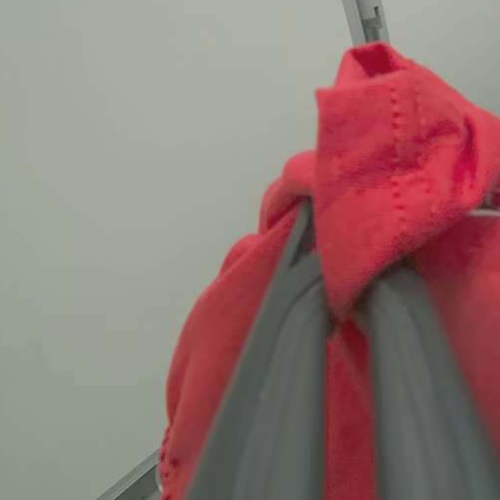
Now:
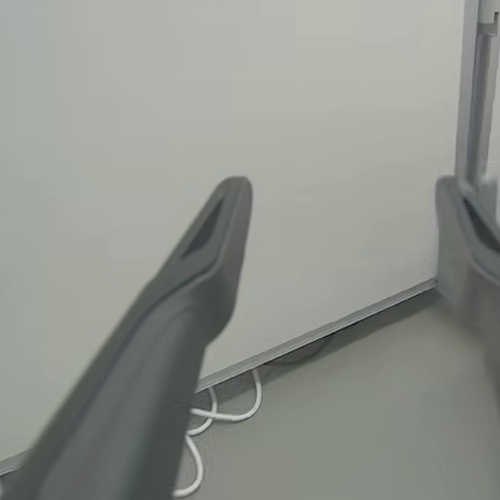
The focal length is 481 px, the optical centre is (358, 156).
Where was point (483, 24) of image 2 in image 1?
[367, 19]
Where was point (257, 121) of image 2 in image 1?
[187, 165]
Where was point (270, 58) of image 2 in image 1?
[181, 109]
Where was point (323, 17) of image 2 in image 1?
[217, 58]
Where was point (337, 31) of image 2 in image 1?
[234, 66]
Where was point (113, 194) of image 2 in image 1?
[77, 269]
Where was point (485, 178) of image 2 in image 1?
hidden
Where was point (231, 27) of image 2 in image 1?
[137, 93]
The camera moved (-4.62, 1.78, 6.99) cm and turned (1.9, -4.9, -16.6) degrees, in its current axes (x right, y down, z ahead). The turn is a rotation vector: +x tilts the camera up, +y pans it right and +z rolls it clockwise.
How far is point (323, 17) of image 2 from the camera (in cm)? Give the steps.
Same point in image 1: (217, 58)
Lens distortion: small
With the camera's turn undone = (217, 58) rotated by (-1.9, 4.9, 16.6) degrees = (291, 47)
Shift in x = 291 − 323 = -32 px
Pixels from centre = 291 − 358 = -67 px
Depth = (focal length × move right − pixels from centre × move ahead) ÷ shift = (481 × (-4.62) − (-67) × 6.99) ÷ (-32) = (-2222.22 − (-468.33)) ÷ (-32) = -1753.89 ÷ (-32) = 54.8 cm
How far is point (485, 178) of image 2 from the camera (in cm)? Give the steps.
Same point in image 1: hidden, so can't triangulate
Depth ≈ 78.0 cm
